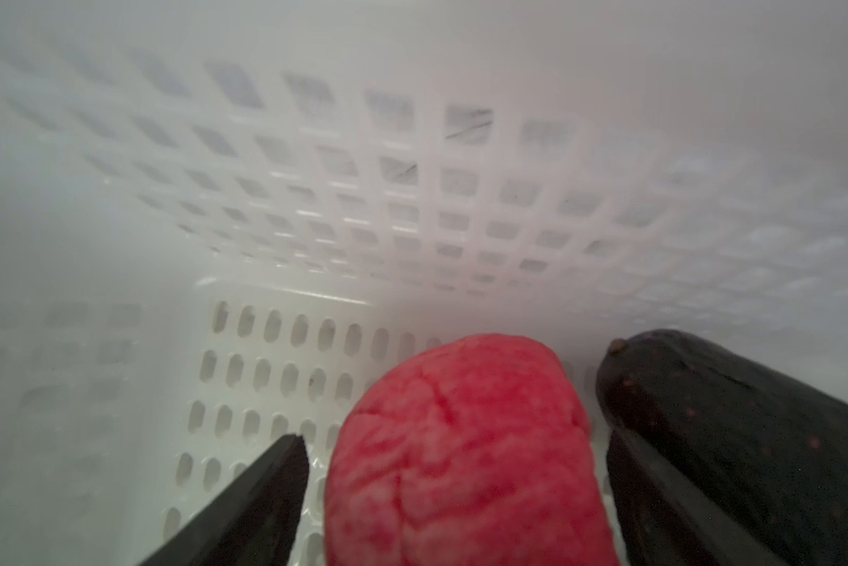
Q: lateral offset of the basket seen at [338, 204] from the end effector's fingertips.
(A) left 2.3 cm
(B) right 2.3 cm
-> (A) left 2.3 cm
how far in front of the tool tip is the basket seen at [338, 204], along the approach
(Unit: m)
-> 0.007 m
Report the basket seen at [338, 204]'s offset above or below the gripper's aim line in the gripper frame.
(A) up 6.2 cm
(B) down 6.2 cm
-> (A) up 6.2 cm
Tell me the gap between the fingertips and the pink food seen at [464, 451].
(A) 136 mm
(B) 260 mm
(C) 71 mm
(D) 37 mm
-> (D) 37 mm
